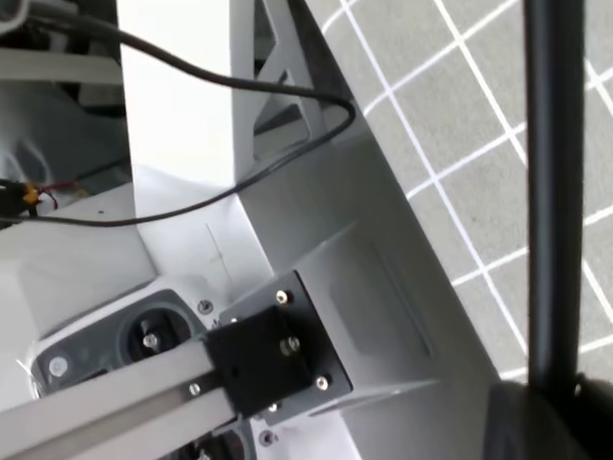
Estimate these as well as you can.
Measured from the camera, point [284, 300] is 13.5 inches away.
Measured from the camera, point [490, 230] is 11.4 inches away.
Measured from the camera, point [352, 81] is 12.6 inches away.
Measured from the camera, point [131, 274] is 21.3 inches away.
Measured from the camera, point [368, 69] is 12.4 inches away.
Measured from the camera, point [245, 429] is 17.0 inches away.
